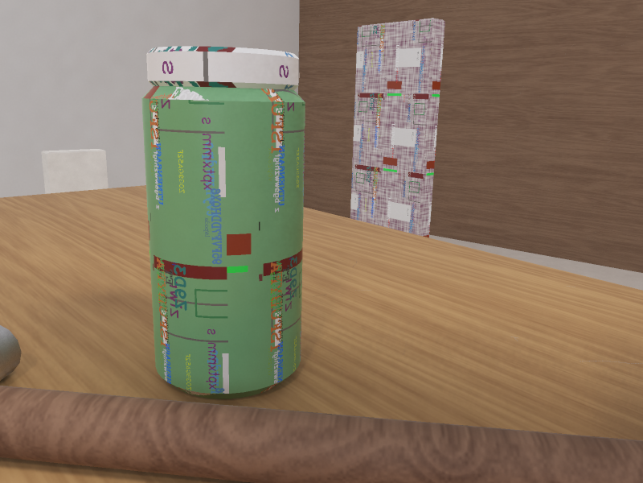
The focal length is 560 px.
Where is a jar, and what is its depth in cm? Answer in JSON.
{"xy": [225, 216], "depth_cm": 22.8}
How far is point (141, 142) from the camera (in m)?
2.879
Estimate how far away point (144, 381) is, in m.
0.268
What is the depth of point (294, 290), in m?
0.258
